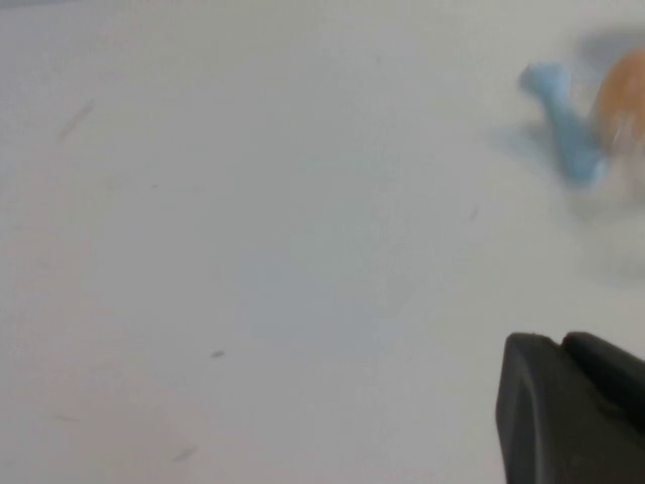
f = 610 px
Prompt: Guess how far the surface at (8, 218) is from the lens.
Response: 41.1 cm

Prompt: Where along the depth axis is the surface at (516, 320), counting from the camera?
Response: 31.0 cm

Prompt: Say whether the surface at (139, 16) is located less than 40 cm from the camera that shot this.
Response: No

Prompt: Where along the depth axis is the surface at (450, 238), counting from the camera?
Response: 35.9 cm

